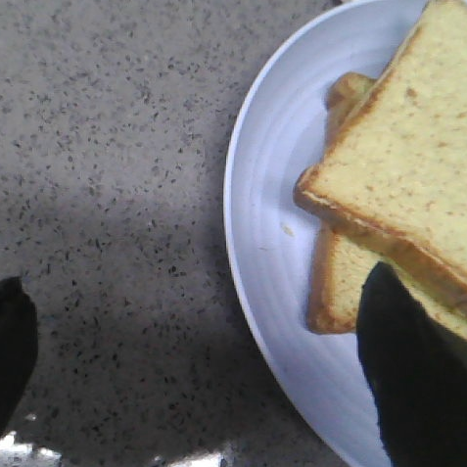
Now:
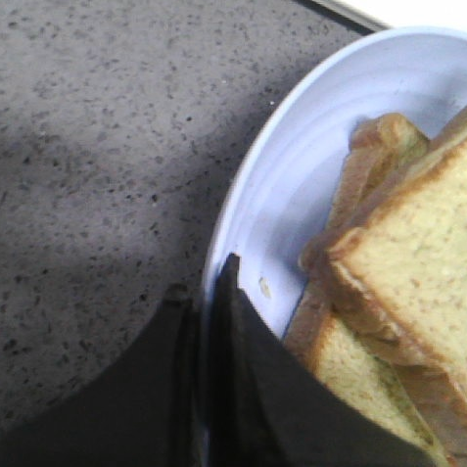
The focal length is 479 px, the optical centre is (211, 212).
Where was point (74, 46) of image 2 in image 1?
[209, 73]
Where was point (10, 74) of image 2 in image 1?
[169, 95]
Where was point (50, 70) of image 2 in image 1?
[194, 90]
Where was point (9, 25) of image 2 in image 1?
[168, 65]
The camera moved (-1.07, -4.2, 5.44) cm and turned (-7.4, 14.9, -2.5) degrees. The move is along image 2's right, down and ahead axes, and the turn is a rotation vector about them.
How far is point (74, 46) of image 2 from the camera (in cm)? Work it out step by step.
In image 1: (209, 73)
Lens distortion: small
Corrected for the turn = (209, 73) rotated by (7.4, -14.9, 2.5) degrees = (86, -7)
Shift in y = -7 - 46 = -53 px
Pixels from centre = -7 - 212 = -219 px
Depth = (focal length · move down - pixels from centre · move ahead) / shift = (479 · (-4.2) - (-219) · 5.44) / (-53) = (-2011.8 - (-1191.36)) / (-53) = -820.44 / (-53) = 15.5 cm
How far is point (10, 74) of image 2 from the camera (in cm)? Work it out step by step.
In image 1: (169, 95)
Lens distortion: small
Corrected for the turn = (169, 95) rotated by (7.4, -14.9, 2.5) degrees = (40, 12)
Shift in y = 12 - 74 = -62 px
Pixels from centre = 12 - 212 = -200 px
Depth = (focal length · move down - pixels from centre · move ahead) / shift = (479 · (-4.2) - (-200) · 5.44) / (-62) = (-2011.8 - (-1088)) / (-62) = -923.8 / (-62) = 14.9 cm
